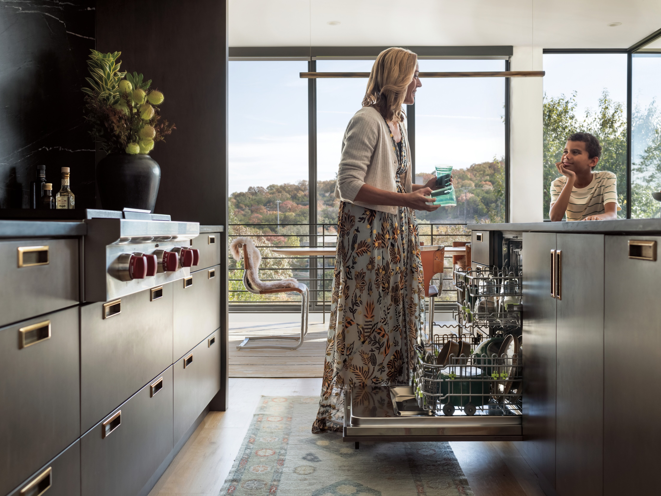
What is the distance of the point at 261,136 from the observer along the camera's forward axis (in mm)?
5228

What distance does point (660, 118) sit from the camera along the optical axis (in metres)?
4.65

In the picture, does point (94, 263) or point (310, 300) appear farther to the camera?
point (310, 300)

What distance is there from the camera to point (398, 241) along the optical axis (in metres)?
1.95

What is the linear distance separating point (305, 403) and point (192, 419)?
72cm

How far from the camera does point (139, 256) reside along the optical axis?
1.26 meters

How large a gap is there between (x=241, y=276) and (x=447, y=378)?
4.16 meters

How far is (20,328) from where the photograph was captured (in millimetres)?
892

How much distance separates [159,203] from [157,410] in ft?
3.77

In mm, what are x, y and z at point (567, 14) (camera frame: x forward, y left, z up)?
(4480, -2091, 2060)

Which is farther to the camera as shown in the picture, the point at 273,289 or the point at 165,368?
the point at 273,289

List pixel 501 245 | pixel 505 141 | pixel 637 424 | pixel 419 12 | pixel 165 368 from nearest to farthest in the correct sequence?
pixel 637 424, pixel 165 368, pixel 501 245, pixel 419 12, pixel 505 141

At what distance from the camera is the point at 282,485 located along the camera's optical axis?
5.51 ft

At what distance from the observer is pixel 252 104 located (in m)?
5.24

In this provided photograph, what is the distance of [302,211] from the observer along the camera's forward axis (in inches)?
207

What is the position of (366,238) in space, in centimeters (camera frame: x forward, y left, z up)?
(190, -13, 3)

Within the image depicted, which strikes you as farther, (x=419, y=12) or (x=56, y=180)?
(x=419, y=12)

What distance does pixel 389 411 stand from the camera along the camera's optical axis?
177 cm

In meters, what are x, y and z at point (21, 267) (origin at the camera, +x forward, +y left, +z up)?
(0.89, 0.53, -0.03)

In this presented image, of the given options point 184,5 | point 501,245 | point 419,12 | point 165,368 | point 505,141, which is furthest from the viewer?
point 505,141

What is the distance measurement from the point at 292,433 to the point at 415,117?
392cm

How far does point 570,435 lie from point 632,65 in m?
5.10

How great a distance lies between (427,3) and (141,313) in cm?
384
